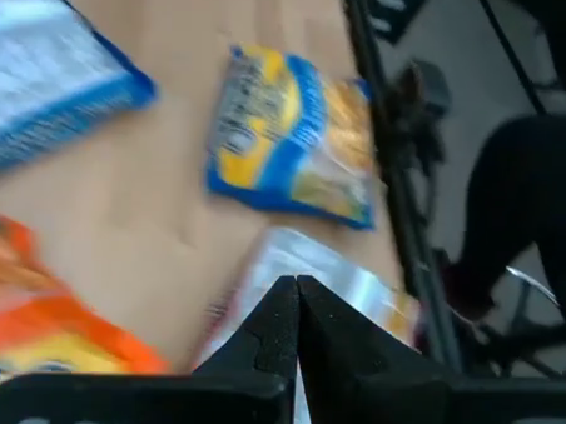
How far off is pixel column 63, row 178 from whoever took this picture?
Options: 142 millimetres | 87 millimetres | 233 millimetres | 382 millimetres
233 millimetres
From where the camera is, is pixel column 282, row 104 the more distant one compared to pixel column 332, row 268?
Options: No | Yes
Yes
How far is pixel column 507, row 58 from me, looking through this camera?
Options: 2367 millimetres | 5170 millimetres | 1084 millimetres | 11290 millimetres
2367 millimetres
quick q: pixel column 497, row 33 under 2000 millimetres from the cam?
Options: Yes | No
No
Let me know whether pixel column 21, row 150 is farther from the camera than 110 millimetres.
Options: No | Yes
Yes
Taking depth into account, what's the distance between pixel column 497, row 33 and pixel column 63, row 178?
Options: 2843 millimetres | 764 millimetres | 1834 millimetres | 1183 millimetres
2843 millimetres
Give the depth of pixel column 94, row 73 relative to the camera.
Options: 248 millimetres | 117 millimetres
248 millimetres
